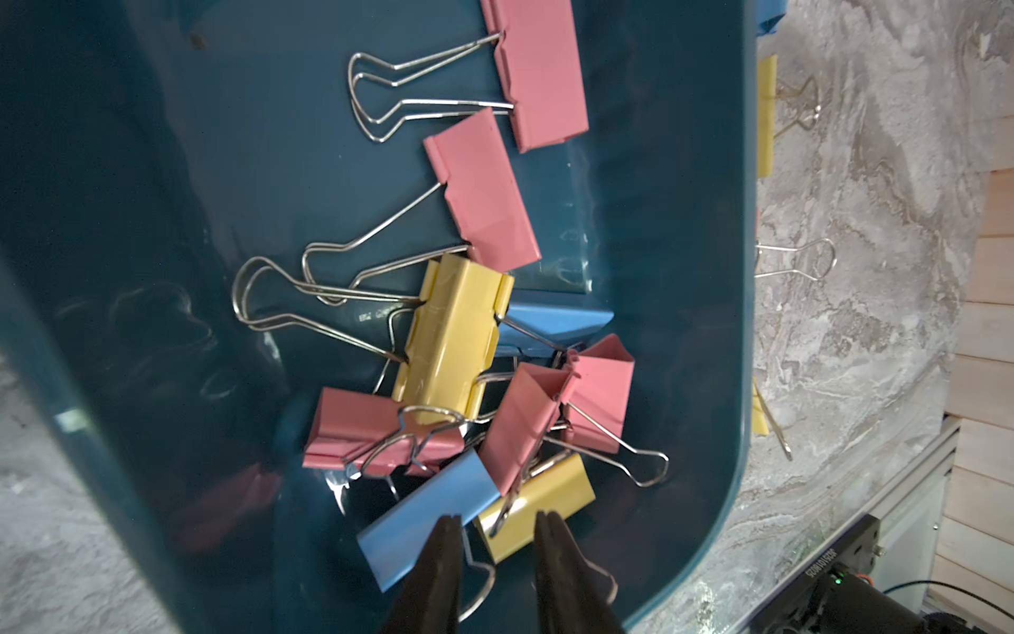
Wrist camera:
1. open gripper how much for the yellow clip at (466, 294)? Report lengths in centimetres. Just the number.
3.0
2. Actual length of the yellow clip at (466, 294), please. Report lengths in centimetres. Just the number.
4.3
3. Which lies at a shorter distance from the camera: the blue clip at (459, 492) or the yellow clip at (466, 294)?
yellow clip
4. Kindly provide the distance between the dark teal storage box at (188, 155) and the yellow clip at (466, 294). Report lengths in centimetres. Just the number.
8.3
